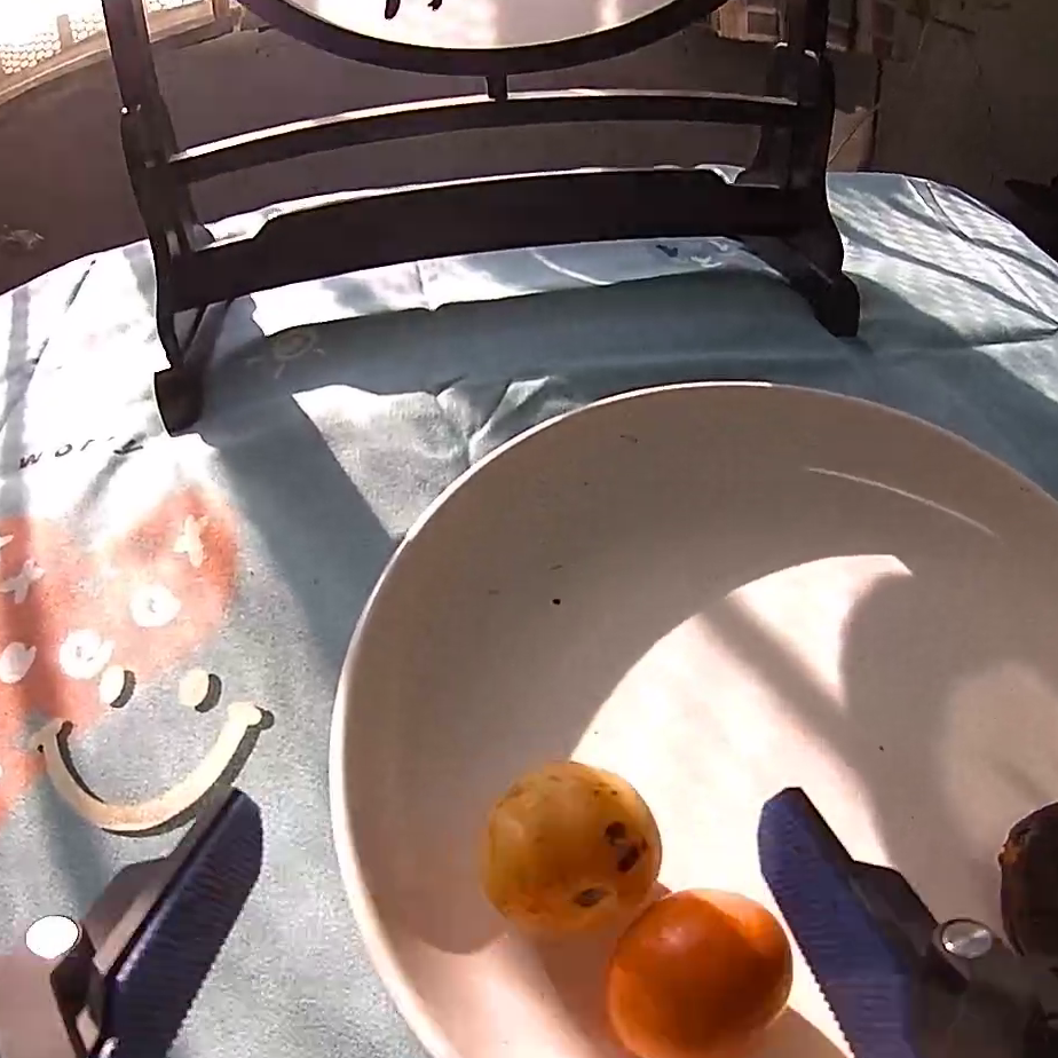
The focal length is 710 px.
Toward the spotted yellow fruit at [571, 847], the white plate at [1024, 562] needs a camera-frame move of 6.7 inches to the left, 2.4 inches down and 2.7 inches back.
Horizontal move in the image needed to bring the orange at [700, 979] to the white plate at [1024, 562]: right.
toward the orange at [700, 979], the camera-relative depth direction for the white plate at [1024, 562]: closer
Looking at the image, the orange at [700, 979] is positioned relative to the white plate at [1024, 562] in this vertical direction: down.
